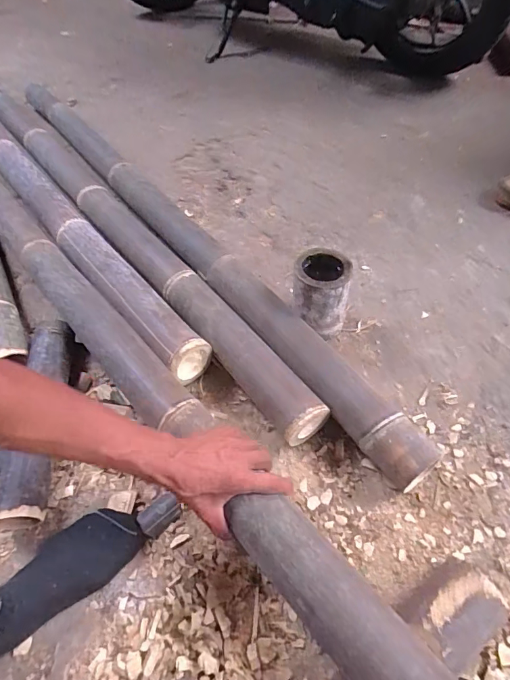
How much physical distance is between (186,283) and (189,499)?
16.91 inches

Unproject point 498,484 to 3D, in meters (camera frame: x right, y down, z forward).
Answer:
(0.349, 0.207, 0.592)

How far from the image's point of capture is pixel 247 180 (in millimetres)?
1125

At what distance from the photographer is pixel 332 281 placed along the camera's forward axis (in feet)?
2.202

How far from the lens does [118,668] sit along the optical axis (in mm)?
501

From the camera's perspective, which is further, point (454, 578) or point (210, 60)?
point (210, 60)

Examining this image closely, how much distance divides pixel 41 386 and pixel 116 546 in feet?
0.894

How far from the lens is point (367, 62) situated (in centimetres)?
145.1

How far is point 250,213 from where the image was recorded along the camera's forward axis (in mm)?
1018

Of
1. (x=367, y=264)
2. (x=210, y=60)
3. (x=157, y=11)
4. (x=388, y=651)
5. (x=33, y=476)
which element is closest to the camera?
(x=388, y=651)

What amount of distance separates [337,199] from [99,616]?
932mm

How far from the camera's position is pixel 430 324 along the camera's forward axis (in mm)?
773

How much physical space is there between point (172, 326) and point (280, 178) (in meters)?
0.565

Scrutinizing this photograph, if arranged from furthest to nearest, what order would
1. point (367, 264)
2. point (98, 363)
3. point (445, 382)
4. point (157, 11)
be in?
point (157, 11) > point (367, 264) > point (98, 363) > point (445, 382)

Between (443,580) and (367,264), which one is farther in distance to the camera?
(367,264)

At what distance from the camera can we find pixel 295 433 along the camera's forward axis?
602mm

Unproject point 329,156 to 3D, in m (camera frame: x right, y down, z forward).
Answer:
(0.213, -0.528, 1.187)

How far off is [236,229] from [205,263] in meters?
0.195

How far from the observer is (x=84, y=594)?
1.724 feet

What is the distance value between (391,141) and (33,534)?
124.8cm

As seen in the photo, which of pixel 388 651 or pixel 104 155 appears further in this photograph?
pixel 104 155

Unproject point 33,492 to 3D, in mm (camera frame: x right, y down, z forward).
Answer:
(-312, 215, 582)

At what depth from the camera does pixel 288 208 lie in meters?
1.001
